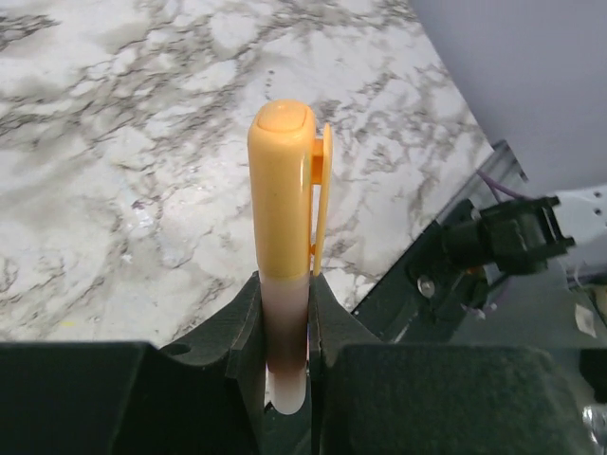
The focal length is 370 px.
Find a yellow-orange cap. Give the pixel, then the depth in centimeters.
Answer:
(282,190), 8.3 centimeters

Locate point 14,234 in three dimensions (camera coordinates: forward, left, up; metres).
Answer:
(0.263, 0.209, -0.002)

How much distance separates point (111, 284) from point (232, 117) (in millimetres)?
205

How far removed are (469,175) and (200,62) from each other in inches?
18.00

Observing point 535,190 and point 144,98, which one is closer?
point 144,98

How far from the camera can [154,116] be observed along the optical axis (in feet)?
1.12

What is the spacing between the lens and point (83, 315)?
0.900 feet

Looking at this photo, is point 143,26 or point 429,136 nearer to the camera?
point 143,26

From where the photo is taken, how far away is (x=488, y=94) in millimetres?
670

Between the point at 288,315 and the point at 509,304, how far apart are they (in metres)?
0.59

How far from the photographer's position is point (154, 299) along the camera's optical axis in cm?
30.4

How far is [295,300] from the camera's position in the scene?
10.6 cm

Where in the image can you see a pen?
(285, 332)

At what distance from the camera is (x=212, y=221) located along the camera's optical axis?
0.35 metres

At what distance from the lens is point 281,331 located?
10.3cm

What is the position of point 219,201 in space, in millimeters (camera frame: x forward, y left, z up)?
(357, 84, 30)

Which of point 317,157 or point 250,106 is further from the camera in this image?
point 250,106

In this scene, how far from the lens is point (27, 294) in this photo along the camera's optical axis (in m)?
0.26

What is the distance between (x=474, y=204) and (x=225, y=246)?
1.422 feet
